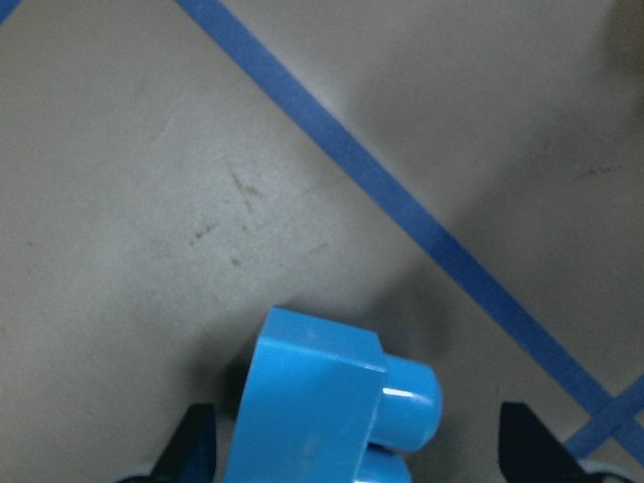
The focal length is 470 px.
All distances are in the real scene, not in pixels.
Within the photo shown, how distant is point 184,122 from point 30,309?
0.084 meters

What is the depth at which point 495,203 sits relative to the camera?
0.498 feet

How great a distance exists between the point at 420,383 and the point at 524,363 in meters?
0.045

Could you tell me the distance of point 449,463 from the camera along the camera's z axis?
0.546ft

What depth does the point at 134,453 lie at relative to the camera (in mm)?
167

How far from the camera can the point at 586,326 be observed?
0.157m

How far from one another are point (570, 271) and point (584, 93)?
0.057 meters

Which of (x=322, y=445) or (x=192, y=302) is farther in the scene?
(x=192, y=302)

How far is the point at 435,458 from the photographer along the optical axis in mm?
166

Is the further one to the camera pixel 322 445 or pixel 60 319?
pixel 60 319

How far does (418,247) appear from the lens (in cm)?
15.4

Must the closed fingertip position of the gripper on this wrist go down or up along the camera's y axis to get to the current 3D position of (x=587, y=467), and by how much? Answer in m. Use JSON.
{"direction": "down", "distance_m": 0.022}

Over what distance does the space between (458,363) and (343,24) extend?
0.117 meters

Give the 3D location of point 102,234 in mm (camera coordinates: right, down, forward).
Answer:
(-74, -3, 155)

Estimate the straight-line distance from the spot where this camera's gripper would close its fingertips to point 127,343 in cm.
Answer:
8.4

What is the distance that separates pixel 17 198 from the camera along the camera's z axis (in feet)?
0.505

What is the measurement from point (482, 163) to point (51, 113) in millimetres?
139

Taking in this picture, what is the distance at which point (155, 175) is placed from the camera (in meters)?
0.152

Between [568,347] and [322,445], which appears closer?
[322,445]

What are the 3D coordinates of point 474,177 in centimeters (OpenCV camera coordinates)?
(4.8, -2.1, 15.1)

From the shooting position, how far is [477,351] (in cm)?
16.0

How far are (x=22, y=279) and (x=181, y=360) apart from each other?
0.060m

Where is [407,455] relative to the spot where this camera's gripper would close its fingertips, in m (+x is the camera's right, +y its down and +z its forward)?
(0.017, 0.018, 0.006)

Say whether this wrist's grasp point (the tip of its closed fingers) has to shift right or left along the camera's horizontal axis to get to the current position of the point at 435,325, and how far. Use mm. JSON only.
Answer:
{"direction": "right", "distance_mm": 25}

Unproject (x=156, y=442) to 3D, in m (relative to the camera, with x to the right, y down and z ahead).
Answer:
(-0.060, 0.071, 0.166)
